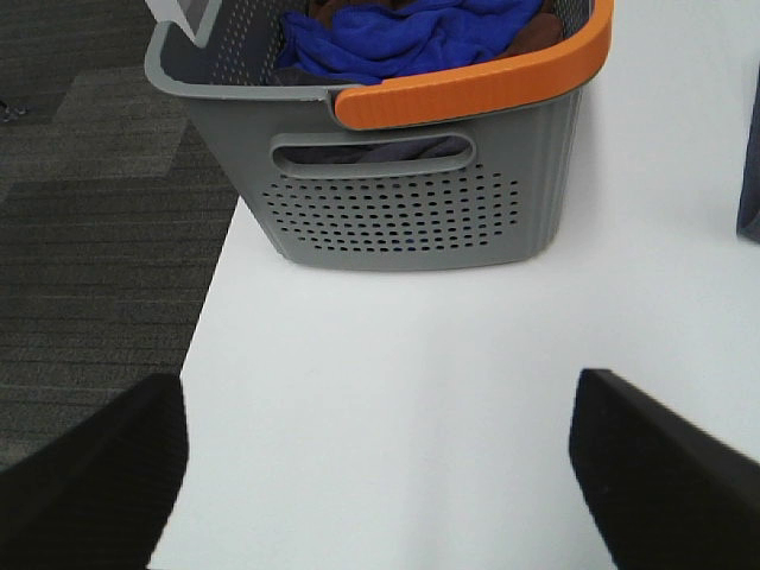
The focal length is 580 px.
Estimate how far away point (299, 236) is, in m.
0.432
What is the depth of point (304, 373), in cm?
42.5
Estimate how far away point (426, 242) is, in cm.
41.5
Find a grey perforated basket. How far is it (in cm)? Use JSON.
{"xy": [481, 207], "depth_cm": 38.5}
